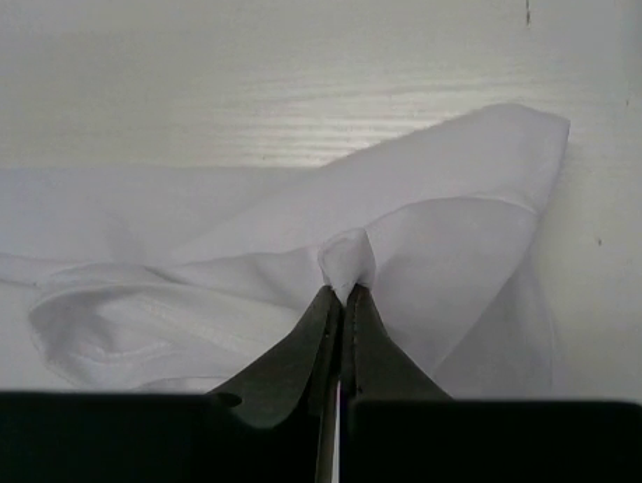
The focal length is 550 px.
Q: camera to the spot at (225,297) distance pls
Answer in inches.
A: 10.8in
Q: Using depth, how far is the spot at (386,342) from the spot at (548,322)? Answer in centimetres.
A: 17.7cm
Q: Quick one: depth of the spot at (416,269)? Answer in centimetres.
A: 23.8cm
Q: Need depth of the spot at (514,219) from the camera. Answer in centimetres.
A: 24.1cm
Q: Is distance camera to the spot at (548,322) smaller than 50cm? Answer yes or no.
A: Yes
